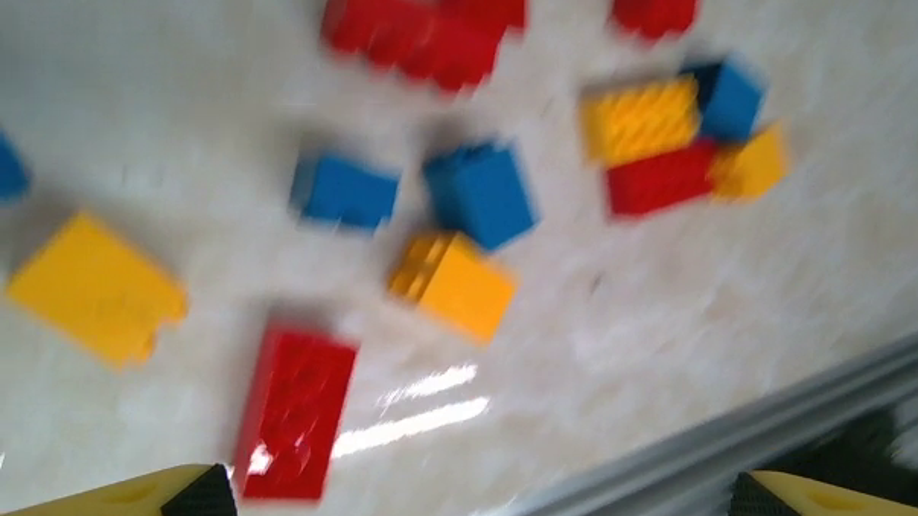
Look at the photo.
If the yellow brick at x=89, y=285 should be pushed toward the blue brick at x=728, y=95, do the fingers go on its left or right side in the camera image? left
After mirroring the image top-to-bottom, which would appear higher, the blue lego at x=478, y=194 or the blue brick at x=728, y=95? the blue lego
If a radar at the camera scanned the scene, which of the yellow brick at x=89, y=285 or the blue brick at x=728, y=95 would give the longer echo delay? the blue brick
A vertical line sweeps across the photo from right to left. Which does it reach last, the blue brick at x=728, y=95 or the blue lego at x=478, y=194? the blue lego
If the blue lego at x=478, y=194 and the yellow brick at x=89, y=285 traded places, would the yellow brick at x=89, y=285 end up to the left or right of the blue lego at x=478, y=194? right
